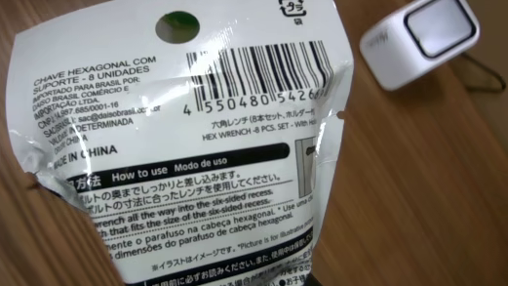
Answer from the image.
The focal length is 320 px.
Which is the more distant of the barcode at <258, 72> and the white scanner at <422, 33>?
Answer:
the white scanner
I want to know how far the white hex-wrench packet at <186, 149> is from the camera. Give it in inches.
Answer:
2.4 inches
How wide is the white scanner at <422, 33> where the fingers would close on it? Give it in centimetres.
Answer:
8.9 centimetres
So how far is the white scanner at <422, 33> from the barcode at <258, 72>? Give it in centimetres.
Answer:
45.1 centimetres
